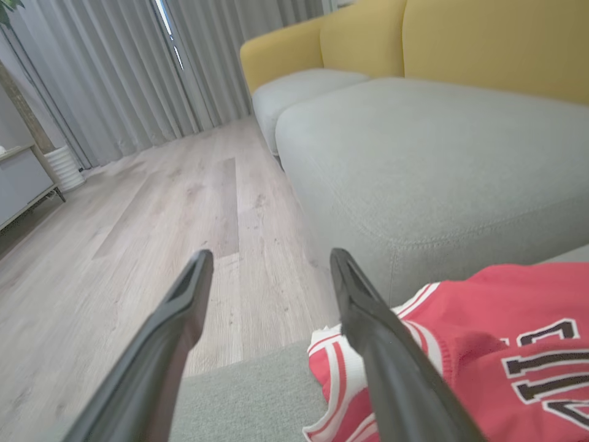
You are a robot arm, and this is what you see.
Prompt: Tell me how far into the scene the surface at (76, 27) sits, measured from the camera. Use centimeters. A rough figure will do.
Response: 260cm

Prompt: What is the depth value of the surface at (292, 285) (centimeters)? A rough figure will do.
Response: 87cm

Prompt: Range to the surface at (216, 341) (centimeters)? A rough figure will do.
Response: 76cm

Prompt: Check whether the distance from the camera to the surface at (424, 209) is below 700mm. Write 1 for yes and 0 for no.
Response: 1

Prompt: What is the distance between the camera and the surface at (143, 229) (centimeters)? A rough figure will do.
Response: 144cm

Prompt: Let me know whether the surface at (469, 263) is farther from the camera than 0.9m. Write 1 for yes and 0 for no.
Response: 0

